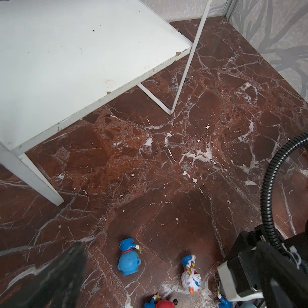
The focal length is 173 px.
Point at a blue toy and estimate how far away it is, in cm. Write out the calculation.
Location: (129, 260)
Edges: (120, 256), (140, 258)
Size in the image = sqrt((140 - 120)**2 + (258 - 256)**2) = 20 px
Actual size ~ 2.9 cm
Depth = focal length * actual size / size in the image = 173 * 2.9 / 20 = 25.1 cm
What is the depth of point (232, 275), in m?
0.173
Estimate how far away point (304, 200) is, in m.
0.406
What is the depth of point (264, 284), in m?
0.086
